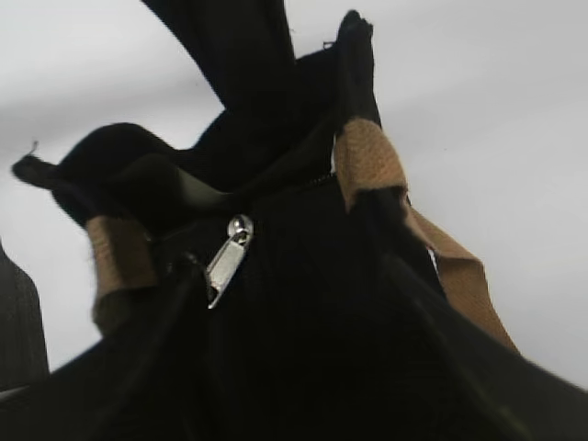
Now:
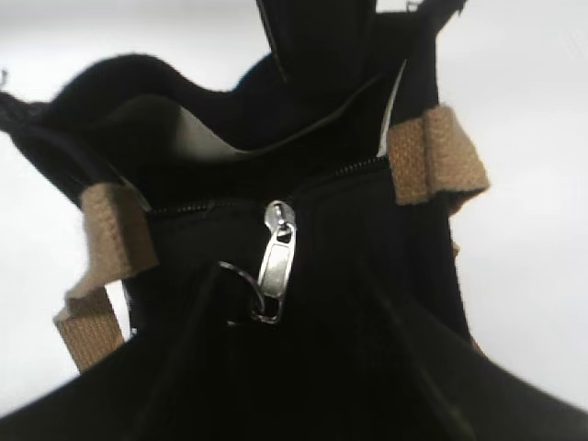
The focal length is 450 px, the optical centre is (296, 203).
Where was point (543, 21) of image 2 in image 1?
[541, 29]
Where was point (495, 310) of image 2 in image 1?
[544, 322]
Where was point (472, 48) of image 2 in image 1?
[472, 68]
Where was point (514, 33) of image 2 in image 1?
[513, 46]
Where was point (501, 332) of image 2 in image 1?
[554, 344]
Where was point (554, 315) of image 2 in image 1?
out of view
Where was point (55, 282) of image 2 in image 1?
hidden
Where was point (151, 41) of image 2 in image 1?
[178, 122]
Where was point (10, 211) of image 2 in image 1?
[74, 286]
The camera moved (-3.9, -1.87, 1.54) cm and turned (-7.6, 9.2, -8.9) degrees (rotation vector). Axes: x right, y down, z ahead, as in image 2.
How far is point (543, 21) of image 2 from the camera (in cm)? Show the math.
Same point in image 1: (541, 29)
Lens distortion: small
With the camera's turn undone = (541, 29) rotated by (7.6, -9.2, 8.9) degrees = (492, 8)
Disparity in x = 492 - 543 = -51 px
Pixels from centre = 492 - 296 = 196 px
Depth = (focal length * move right - pixels from centre * move ahead) / disparity = (450 * (-3.9) - 196 * 1.54) / (-51) = (-1755 - 301.84) / (-51) = -2056.84 / (-51) = 40.3 cm
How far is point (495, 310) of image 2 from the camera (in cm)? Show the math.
Same point in image 1: (544, 322)
Lens distortion: small
With the camera's turn undone = (544, 322) rotated by (7.6, -9.2, 8.9) degrees = (437, 282)
Disparity in x = 437 - 495 = -58 px
Pixels from centre = 437 - 296 = 141 px
Depth = (focal length * move right - pixels from centre * move ahead) / disparity = (450 * (-3.9) - 141 * 1.54) / (-58) = (-1755 - 217.14) / (-58) = -1972.14 / (-58) = 34.0 cm
